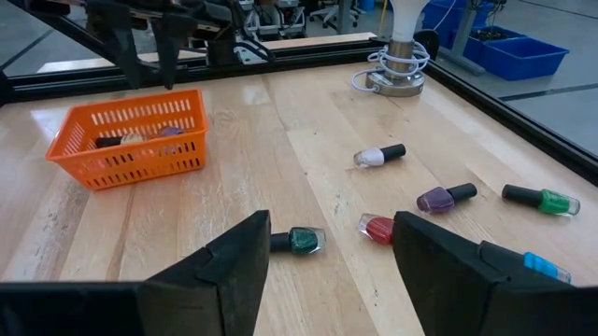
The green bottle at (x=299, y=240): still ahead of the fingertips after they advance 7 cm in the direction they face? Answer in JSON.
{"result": true}
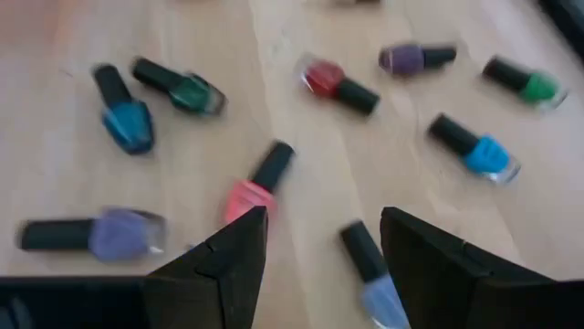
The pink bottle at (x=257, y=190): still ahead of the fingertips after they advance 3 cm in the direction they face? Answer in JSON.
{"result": true}
